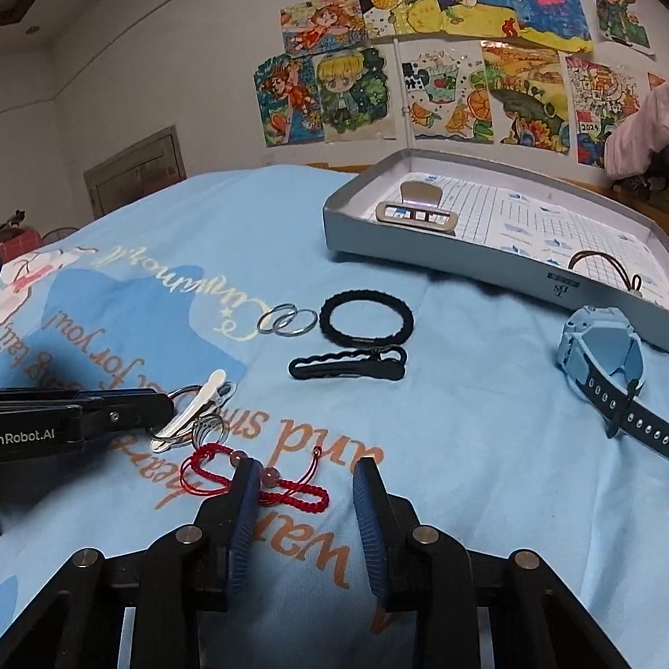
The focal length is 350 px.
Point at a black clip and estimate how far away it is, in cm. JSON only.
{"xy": [389, 369], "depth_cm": 16.1}
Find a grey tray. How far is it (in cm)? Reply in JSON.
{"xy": [377, 241], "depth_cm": 23.9}
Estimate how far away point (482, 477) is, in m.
0.11
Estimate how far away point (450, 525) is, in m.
0.10
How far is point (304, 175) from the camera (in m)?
0.37
